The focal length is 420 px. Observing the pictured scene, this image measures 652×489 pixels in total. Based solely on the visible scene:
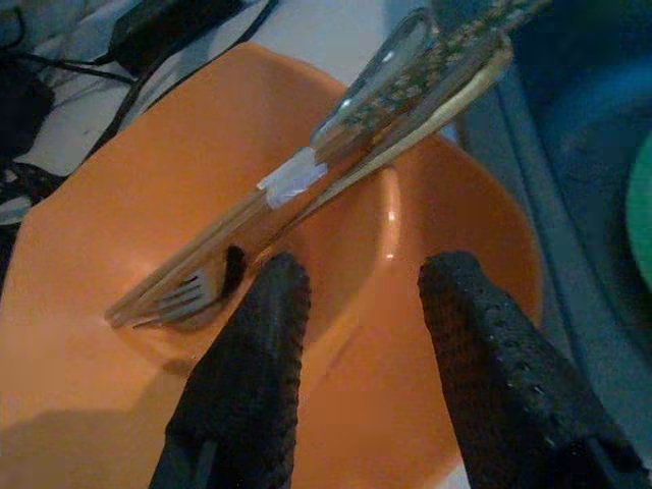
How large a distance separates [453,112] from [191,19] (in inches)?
12.77

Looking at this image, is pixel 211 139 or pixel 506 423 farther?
pixel 211 139

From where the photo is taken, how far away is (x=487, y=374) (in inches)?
2.62

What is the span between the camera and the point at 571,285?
0.493ft

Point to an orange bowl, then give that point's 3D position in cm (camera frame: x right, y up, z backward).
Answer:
(183, 194), at (-7.4, 2.5, -21.4)

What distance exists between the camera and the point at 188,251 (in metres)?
0.169

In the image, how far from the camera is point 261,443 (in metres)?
0.060

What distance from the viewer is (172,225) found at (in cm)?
21.5

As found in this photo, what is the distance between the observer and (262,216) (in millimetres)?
151

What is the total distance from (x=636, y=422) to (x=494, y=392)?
0.096m

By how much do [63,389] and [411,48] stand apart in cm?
18.8

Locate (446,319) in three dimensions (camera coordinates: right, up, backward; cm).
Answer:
(2.5, -1.6, -8.6)

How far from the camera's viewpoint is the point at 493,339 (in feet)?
0.219

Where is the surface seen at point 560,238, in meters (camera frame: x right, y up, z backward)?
(0.091, 0.002, -0.160)

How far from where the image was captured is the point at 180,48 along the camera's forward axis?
36.4cm

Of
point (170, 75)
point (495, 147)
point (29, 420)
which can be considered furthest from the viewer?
point (170, 75)

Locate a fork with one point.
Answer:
(172,301)

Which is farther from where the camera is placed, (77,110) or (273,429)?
(77,110)

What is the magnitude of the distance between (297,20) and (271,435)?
1.026ft
